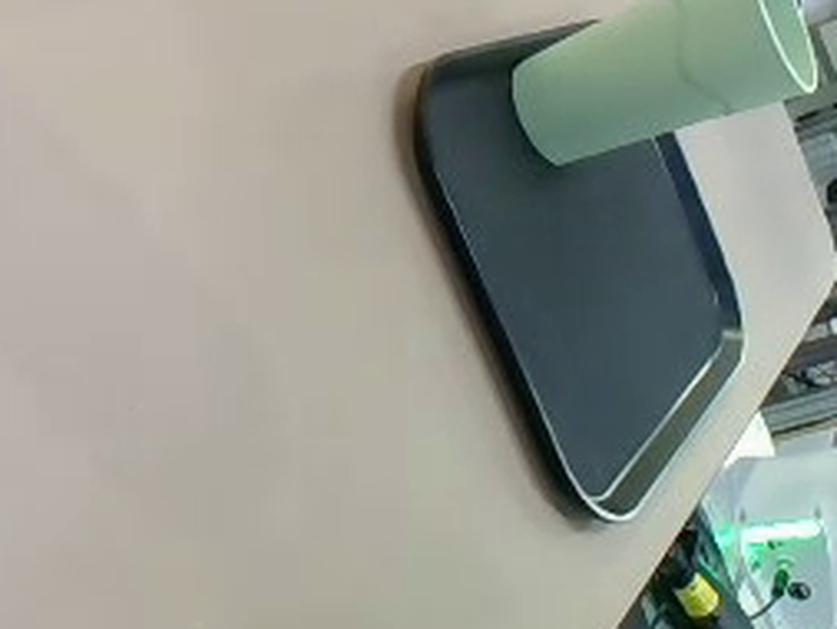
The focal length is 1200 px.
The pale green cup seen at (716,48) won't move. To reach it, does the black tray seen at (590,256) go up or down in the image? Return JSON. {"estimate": "up"}
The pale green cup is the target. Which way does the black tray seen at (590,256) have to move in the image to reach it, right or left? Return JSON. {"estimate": "right"}
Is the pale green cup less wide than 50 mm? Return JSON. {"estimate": false}
